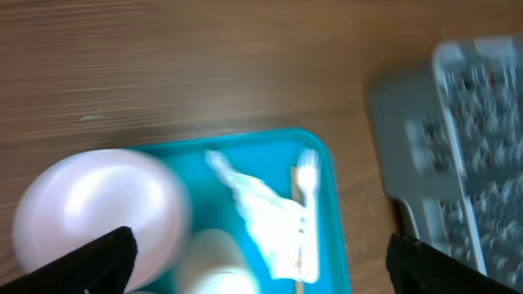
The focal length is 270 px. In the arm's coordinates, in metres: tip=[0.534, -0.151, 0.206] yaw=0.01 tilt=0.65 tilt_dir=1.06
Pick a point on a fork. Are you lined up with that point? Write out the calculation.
Fork: pixel (307, 170)
Spot straight below the gripper: (193, 195)
Error right in the image ≈ 0.134 m
Error up in the image ≈ 0.030 m
Image right, in the arm's axes = (cos(yaw), sin(yaw)) = (cos(0.01), sin(0.01)) = (1.000, 0.010)
Image up, in the arm's axes = (-sin(yaw), cos(yaw)) = (-0.010, 1.000)
Move = error right × image right + error up × image up = 0.134 × (1.000, 0.010) + 0.030 × (-0.010, 1.000) = (0.134, 0.031) m
New position = tip + move = (0.534, -0.151) + (0.134, 0.031) = (0.668, -0.120) m
Distance to move = √(0.134² + 0.031²) = 0.138 m
Lined up (within 0.02 m)? 0.138 ≥ 0.02, so no
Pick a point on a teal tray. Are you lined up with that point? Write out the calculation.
Teal tray: pixel (262, 152)
Spot straight below the gripper: (193, 195)
Error right in the image ≈ 0.076 m
Error up in the image ≈ 0.049 m
Image right, in the arm's axes = (cos(yaw), sin(yaw)) = (cos(0.01), sin(0.01)) = (1.000, 0.010)
Image up, in the arm's axes = (-sin(yaw), cos(yaw)) = (-0.010, 1.000)
Move = error right × image right + error up × image up = 0.076 × (1.000, 0.010) + 0.049 × (-0.010, 1.000) = (0.076, 0.050) m
New position = tip + move = (0.534, -0.151) + (0.076, 0.050) = (0.610, -0.101) m
Distance to move = √(0.076² + 0.050²) = 0.091 m
Lined up (within 0.02 m)? 0.091 ≥ 0.02, so no
